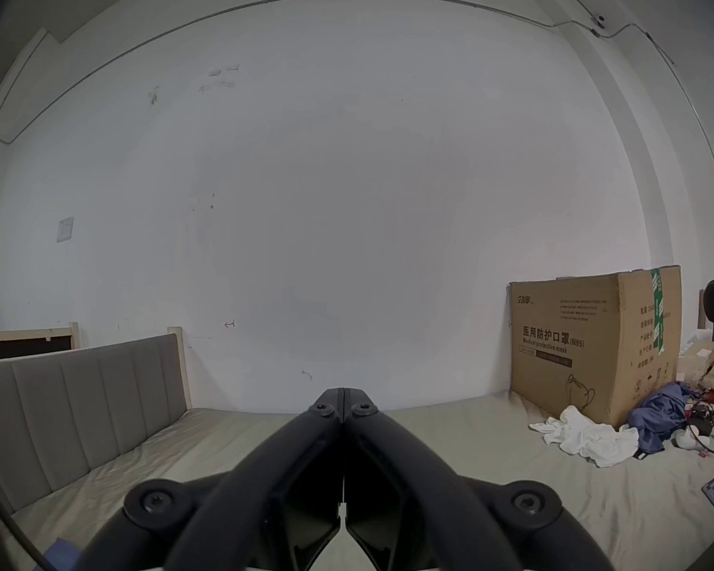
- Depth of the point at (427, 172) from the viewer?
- 1129 millimetres
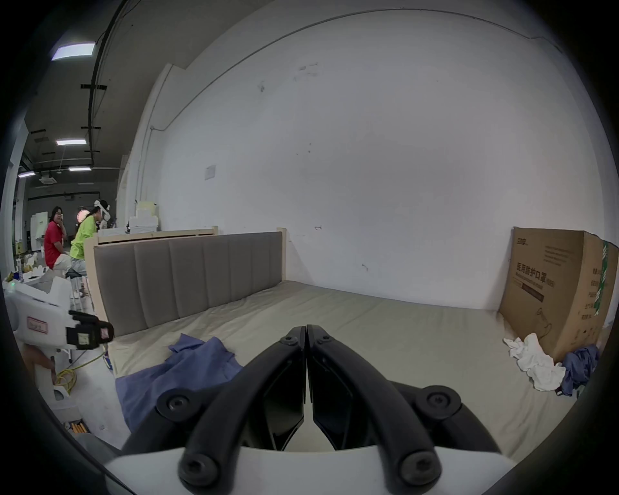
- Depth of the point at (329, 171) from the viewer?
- 1132 millimetres
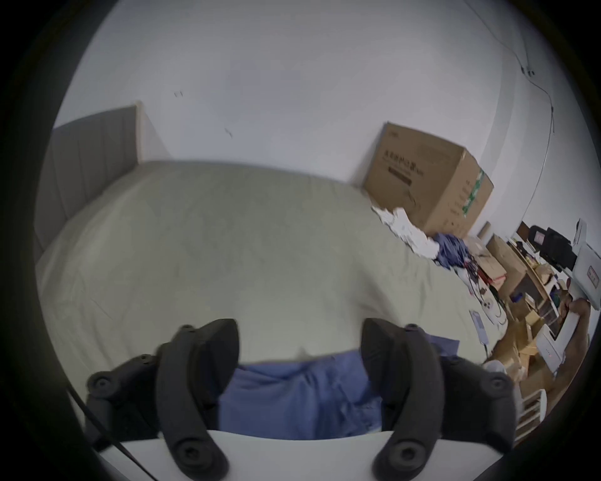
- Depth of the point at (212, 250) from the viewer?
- 386 millimetres
